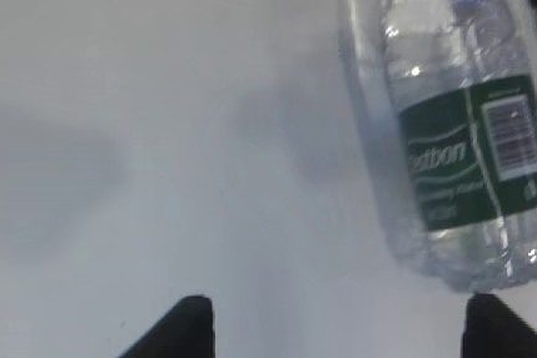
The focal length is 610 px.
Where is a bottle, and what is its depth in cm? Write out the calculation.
Position in the image: (496, 232)
Edge pixels: (397, 115), (529, 70)
Size in the image = sqrt((529 - 397)^2 + (115 - 70)^2) = 139 px
Real size: about 5.6 cm
Distance from the camera = focal length * real size / size in the image = 610 * 5.6 / 139 = 24.6 cm
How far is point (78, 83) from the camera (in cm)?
26.3
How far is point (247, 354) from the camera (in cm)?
26.8
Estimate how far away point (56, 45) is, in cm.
26.2
